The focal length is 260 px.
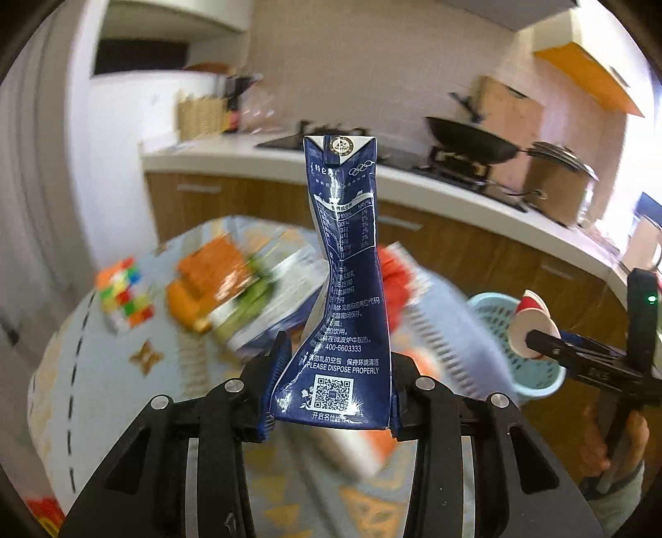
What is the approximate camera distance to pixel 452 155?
0.687 m

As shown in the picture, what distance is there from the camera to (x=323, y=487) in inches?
6.01

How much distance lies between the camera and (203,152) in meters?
0.508

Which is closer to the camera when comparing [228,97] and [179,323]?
[179,323]

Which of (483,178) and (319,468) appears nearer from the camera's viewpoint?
(319,468)

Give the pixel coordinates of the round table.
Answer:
(91, 372)

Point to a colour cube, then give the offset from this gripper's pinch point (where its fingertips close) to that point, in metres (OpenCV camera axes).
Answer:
[123, 294], offset (-0.218, -0.014, 0.071)

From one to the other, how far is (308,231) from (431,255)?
0.299 meters

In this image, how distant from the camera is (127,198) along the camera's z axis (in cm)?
52.0

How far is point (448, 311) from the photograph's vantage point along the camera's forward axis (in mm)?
350

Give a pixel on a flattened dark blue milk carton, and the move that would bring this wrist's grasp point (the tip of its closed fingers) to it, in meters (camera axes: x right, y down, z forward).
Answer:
[343, 289], offset (0.005, -0.028, -0.024)

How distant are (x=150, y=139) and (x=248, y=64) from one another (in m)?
0.621

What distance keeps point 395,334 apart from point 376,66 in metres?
1.006

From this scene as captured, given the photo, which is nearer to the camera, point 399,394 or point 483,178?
point 399,394

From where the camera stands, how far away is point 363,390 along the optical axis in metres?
0.080

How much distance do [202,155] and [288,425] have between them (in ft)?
1.935

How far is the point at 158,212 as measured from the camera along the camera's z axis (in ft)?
2.088

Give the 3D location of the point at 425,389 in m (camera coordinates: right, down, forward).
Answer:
(0.030, 0.037, 0.072)

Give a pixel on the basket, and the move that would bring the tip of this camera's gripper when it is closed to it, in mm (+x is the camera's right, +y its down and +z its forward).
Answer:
(492, 301), offset (363, 27, 365)

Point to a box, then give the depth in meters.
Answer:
(265, 298), 0.240 meters

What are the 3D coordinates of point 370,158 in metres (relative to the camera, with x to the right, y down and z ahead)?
(0.018, -0.056, 0.114)

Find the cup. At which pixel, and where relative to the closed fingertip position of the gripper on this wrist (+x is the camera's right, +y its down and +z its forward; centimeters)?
(529, 326), offset (18.3, 1.3, 5.1)

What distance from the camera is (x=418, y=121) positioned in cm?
85.3
